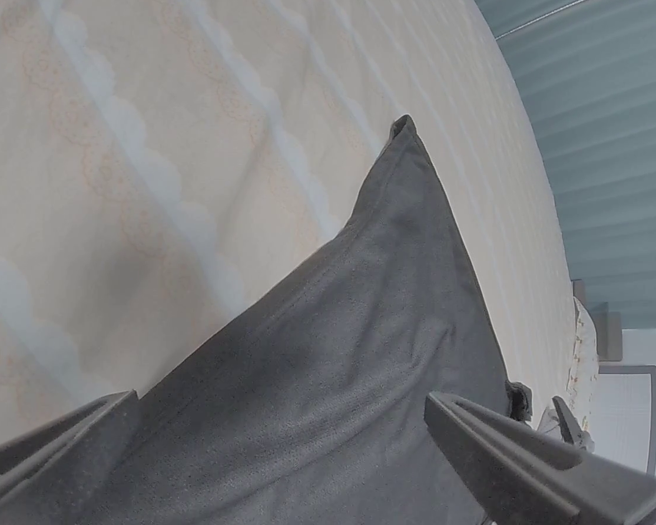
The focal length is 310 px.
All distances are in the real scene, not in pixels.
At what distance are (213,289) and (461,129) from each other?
40.1 cm

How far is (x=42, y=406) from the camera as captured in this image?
0.078m

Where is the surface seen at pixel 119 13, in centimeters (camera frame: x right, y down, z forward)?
(-10.0, -12.6, 10.2)

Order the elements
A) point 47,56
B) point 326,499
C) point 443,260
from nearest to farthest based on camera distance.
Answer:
point 47,56, point 326,499, point 443,260

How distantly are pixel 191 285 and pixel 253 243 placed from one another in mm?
39

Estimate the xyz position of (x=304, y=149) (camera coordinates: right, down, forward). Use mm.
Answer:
(-13, -69, 181)

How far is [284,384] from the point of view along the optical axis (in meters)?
0.149

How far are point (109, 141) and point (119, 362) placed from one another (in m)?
0.093

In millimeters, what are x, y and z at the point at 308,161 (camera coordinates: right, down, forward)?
(-11, -62, 182)

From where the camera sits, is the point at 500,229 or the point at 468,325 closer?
the point at 468,325

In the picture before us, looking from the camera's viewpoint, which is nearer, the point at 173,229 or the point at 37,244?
the point at 37,244

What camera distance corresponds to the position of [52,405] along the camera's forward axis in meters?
0.081

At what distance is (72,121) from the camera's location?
0.299 feet

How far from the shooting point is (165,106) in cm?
12.0

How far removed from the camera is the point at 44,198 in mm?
84

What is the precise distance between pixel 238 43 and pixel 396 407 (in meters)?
0.263

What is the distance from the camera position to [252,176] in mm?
152

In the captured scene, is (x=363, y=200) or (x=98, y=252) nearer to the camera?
(x=98, y=252)

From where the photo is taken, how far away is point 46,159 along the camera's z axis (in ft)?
0.276

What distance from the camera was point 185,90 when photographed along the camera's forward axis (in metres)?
0.128

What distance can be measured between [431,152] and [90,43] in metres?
0.302

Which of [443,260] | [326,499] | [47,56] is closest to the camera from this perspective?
[47,56]

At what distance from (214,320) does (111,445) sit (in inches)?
2.77
